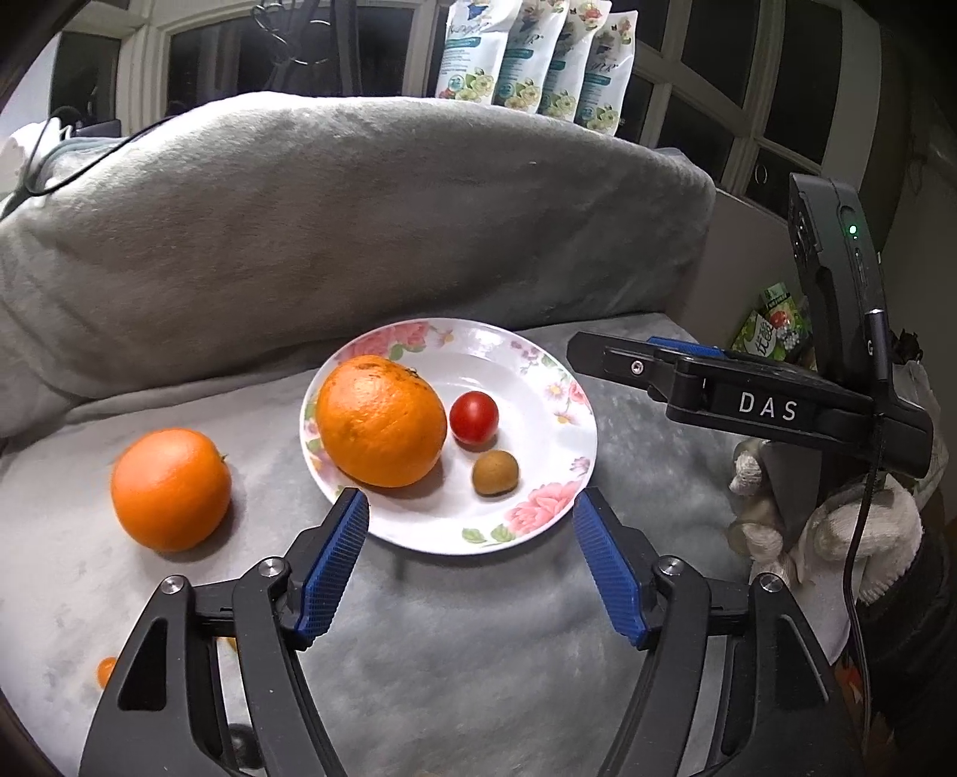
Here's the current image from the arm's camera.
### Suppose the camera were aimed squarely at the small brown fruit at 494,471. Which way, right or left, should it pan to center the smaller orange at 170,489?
left

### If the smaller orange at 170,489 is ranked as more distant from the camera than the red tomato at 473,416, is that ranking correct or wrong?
wrong

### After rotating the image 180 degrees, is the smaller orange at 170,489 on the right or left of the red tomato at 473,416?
right

